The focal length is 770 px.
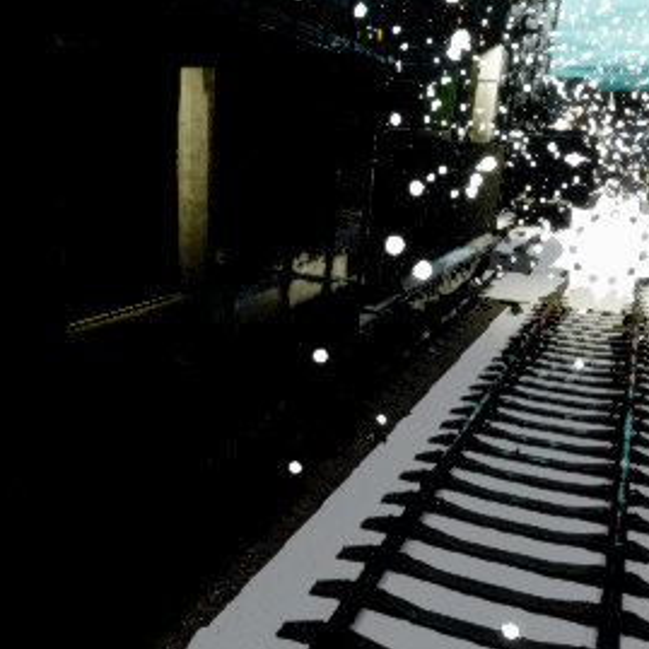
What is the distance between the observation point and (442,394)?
13.9 metres

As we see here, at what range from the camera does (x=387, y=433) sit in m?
11.8

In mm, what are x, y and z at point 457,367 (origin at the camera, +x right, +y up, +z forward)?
(2584, -990, 15875)

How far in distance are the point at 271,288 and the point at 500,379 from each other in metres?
7.06

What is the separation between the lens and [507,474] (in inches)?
402

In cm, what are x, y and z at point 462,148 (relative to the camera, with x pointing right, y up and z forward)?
(287, 364, 1799)

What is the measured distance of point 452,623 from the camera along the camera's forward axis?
6.68 meters

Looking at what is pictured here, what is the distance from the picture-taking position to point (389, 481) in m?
9.85

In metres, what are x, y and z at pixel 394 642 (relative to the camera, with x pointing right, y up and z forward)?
(0.59, -2.75, 6.38)

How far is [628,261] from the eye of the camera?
1.13 m

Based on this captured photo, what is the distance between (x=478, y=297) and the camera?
2295cm

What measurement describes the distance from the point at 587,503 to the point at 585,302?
14518 millimetres

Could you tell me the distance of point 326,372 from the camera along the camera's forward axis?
35.8ft

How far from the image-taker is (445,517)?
888 cm
